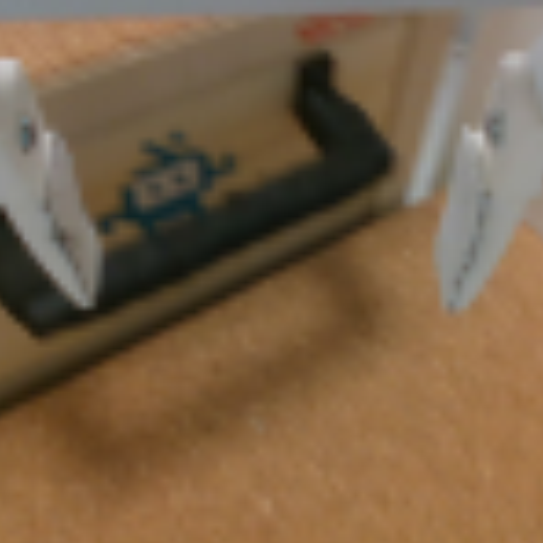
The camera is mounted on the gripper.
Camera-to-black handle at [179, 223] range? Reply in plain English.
I'd say 0.363 m.
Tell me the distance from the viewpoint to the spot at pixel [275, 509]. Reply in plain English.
It's 0.440 m away.
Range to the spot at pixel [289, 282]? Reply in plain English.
Its depth is about 0.535 m.
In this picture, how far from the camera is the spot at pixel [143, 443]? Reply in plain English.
About 0.461 m from the camera.
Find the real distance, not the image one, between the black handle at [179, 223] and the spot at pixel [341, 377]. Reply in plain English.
It comes to 0.182 m.
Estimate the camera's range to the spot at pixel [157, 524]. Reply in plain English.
It's about 0.433 m away.
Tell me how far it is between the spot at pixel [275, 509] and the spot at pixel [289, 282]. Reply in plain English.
Straight line: 0.160 m.
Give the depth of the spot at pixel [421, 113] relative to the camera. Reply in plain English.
Roughly 0.494 m.
